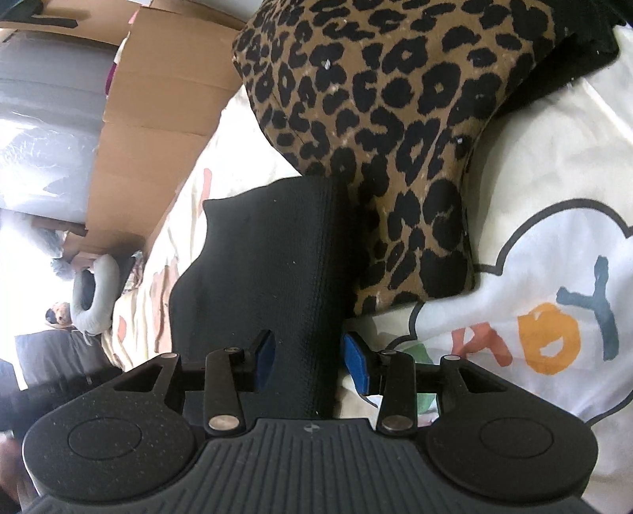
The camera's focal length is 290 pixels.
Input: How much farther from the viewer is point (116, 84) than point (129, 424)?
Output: 24.5 cm
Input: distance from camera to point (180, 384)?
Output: 8.2 cm
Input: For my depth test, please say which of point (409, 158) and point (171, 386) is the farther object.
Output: point (409, 158)
